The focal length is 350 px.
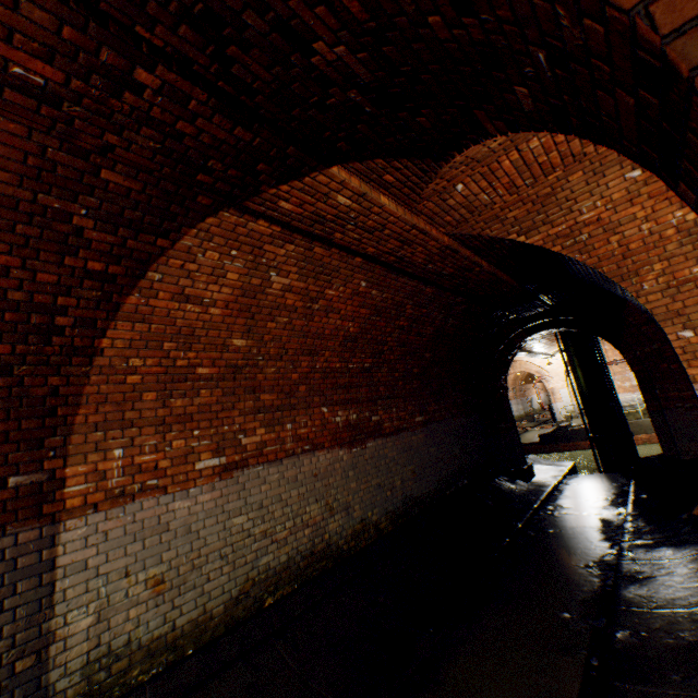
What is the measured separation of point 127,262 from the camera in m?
3.22

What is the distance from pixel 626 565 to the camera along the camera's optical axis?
15.5ft

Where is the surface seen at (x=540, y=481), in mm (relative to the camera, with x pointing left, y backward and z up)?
(-5429, -9898, -3758)

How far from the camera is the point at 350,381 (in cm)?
631

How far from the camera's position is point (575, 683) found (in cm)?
319

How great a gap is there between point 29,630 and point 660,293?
7322 mm

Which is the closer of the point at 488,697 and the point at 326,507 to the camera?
the point at 488,697

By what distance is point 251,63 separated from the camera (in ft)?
6.76

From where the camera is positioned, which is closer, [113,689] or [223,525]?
[113,689]

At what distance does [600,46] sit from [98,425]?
14.1ft

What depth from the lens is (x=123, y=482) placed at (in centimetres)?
350

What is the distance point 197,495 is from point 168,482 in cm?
38

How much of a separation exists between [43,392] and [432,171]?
399 cm

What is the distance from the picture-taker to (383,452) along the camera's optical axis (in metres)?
6.71

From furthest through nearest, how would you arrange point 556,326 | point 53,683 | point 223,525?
point 556,326 > point 223,525 > point 53,683

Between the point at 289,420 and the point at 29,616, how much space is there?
3117mm

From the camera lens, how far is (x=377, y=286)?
18.4 feet

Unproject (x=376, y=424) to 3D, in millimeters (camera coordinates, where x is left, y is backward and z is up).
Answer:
(-538, -6754, -1467)

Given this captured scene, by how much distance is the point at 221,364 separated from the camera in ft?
14.4

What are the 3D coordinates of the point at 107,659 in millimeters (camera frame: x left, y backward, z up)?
(2131, -3078, -2737)

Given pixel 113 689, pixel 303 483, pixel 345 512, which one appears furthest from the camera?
pixel 345 512

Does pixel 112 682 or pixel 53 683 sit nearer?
pixel 53 683

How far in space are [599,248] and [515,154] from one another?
203 cm
